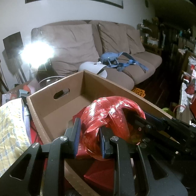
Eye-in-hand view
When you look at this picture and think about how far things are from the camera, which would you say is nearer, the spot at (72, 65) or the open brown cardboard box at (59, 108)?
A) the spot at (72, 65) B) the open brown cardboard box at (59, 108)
B

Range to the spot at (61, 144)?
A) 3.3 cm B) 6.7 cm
B

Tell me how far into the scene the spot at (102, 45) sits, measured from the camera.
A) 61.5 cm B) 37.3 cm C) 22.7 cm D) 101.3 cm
D

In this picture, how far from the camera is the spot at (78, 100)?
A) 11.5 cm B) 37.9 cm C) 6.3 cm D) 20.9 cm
B

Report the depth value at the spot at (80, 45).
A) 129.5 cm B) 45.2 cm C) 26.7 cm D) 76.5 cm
D

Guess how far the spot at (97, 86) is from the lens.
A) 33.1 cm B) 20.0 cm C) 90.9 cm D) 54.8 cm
A

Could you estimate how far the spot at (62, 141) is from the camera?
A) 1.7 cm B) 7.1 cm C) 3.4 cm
B

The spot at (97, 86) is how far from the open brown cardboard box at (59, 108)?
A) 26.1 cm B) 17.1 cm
B

